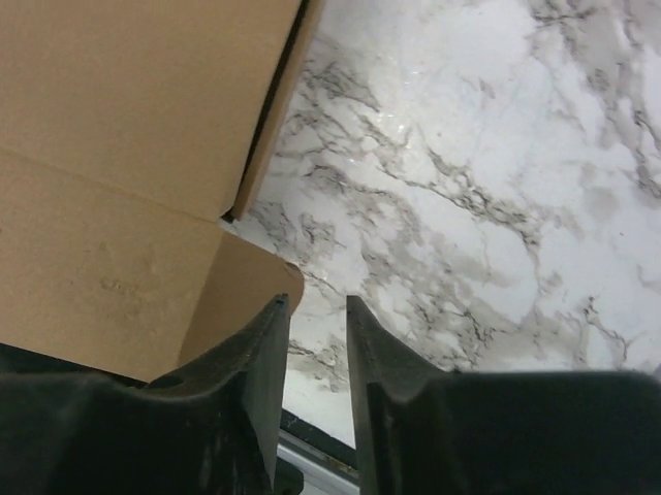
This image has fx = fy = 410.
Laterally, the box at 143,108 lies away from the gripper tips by fifty-nine millimetres to the left.
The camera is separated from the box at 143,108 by one hundred thirty-seven millimetres.
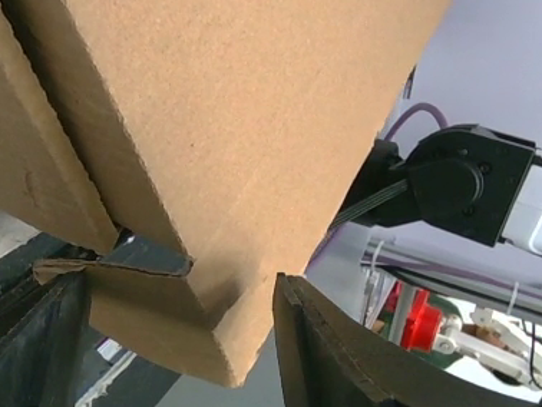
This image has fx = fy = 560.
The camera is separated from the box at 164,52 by ninety-seven millimetres.
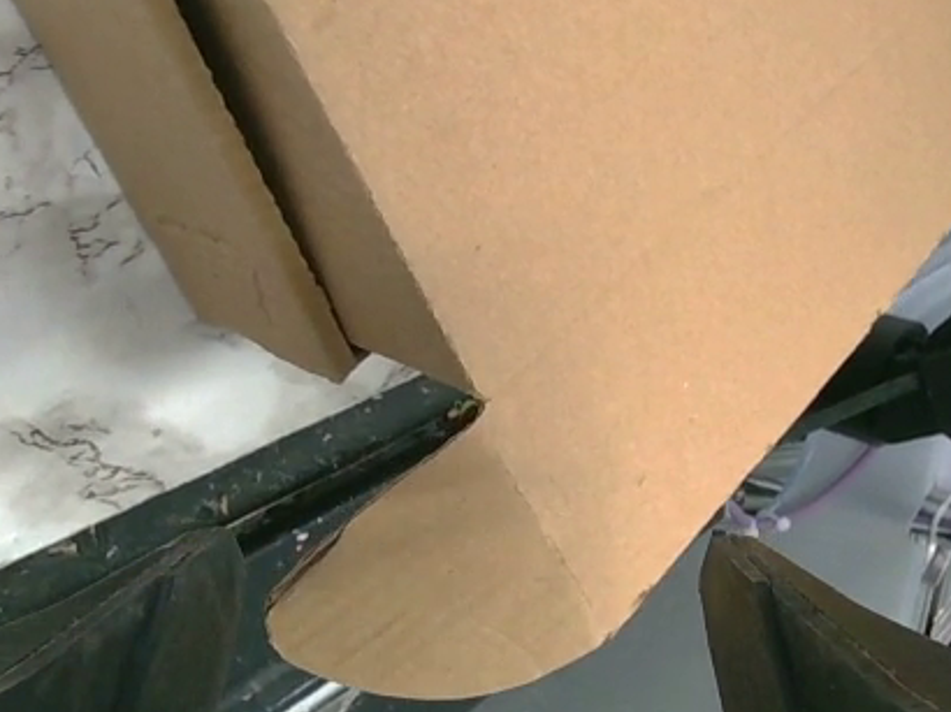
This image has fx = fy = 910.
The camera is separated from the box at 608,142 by one hundred sixty-six millimetres.
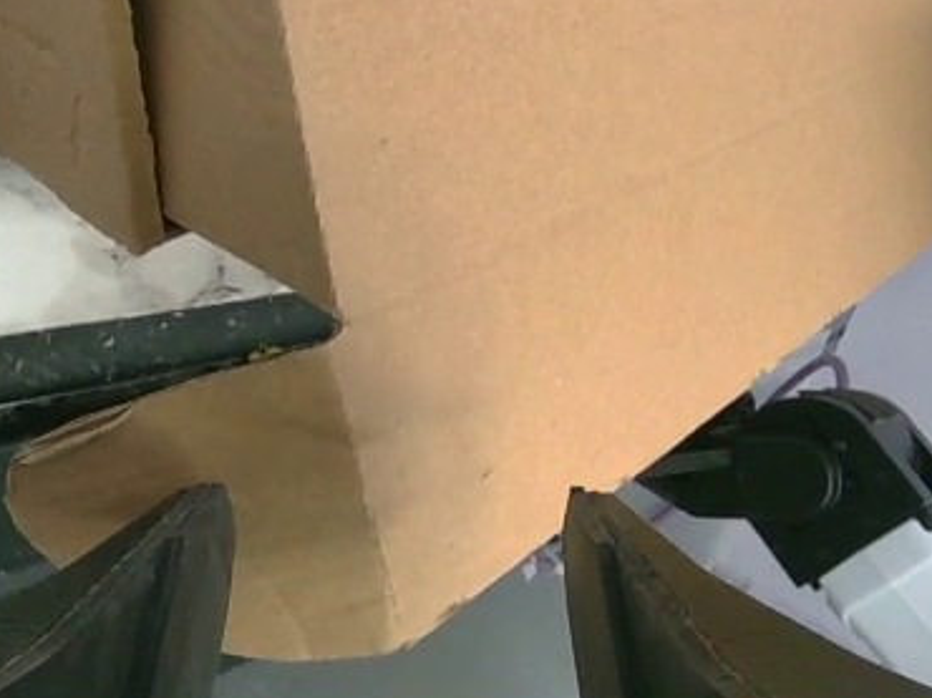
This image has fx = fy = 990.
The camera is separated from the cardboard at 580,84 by one hundred sixty-three millimetres.
